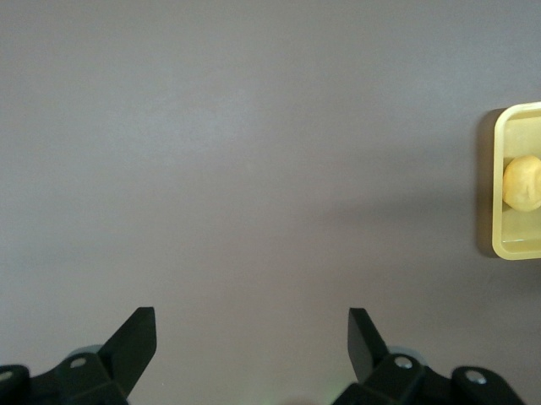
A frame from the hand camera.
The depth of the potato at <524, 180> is 20.5in.
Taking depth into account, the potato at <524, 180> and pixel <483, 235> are 4.4in apart.
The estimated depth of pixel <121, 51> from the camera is 22.5in.
